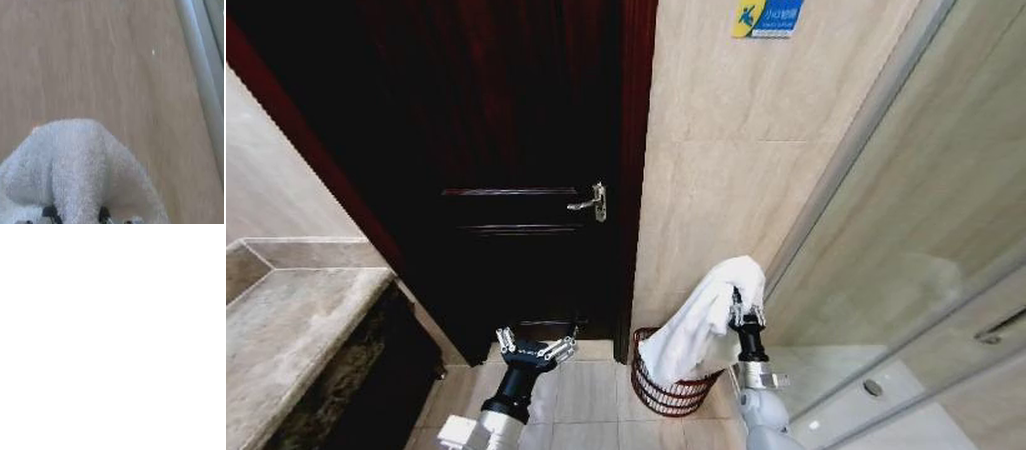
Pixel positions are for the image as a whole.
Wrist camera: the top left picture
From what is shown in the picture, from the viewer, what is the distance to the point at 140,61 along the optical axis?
0.518m

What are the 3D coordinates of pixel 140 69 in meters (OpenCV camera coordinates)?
(0.049, -0.057, 0.513)

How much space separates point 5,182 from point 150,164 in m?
0.287

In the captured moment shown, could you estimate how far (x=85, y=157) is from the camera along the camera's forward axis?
20.3 cm

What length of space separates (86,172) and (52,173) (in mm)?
29

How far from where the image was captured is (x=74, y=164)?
7.81 inches

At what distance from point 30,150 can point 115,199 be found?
0.076m

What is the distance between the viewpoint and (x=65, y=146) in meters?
0.209

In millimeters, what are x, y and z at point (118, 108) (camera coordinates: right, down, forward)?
(8, -5, 483)

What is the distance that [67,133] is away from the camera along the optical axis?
216 millimetres

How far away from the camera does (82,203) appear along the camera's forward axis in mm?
181

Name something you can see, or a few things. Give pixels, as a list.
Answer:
- glossy tile (42, 47)

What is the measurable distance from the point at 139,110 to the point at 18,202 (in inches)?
12.26

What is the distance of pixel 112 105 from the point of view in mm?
483

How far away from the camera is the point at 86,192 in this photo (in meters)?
0.187
